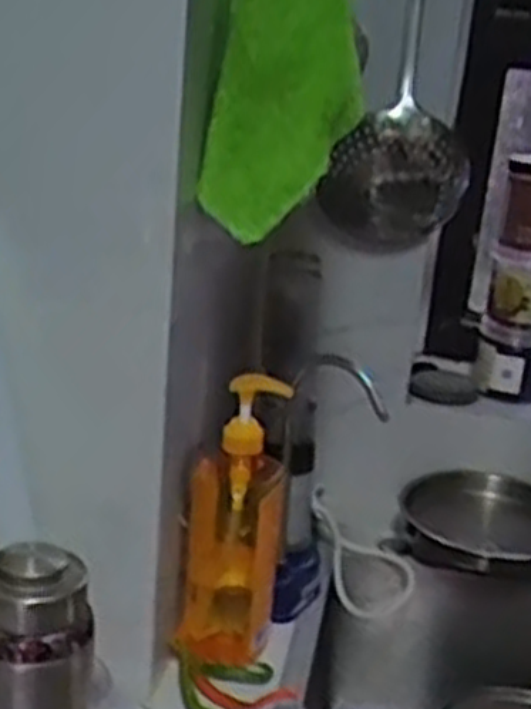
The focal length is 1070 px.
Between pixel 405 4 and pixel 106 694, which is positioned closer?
pixel 106 694

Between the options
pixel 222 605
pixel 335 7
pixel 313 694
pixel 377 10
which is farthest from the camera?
pixel 313 694

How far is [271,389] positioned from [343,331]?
350 mm

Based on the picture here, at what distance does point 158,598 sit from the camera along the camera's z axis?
885 mm

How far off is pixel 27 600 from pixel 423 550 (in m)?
0.641

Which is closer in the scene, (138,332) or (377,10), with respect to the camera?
(138,332)

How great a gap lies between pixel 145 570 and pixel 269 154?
0.339 m

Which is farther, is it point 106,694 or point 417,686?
point 417,686

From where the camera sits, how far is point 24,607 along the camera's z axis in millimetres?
639

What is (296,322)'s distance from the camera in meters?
1.056

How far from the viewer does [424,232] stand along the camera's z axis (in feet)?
3.875

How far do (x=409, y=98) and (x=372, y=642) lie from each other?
0.578m

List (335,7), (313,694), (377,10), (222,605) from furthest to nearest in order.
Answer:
(313,694)
(377,10)
(222,605)
(335,7)

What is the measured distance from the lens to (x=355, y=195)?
44.95 inches

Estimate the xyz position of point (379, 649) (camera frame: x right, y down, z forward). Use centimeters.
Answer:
(12.7, 32.9, 117.2)

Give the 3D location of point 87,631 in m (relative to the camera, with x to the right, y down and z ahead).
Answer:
(-0.113, 0.176, 0.669)

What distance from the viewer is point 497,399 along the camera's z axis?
1283 millimetres

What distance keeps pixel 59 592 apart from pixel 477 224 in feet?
2.582

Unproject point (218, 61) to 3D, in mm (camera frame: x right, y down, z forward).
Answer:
(-34, -212, 797)

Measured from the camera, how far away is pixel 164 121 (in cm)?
73.3

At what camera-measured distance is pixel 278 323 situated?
3.413ft

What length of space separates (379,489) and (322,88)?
23.98 inches

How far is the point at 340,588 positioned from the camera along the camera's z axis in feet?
3.786
